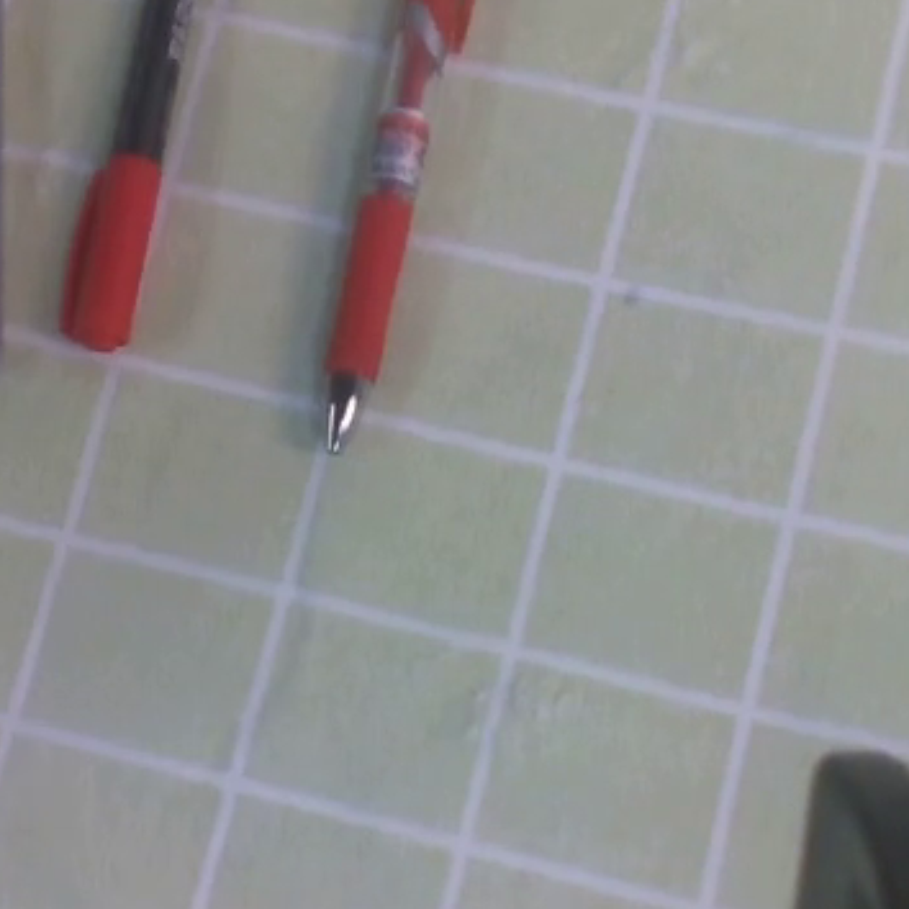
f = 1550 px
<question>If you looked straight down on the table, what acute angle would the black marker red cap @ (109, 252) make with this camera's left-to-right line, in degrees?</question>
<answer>80</answer>
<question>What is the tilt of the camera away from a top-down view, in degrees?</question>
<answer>14</answer>
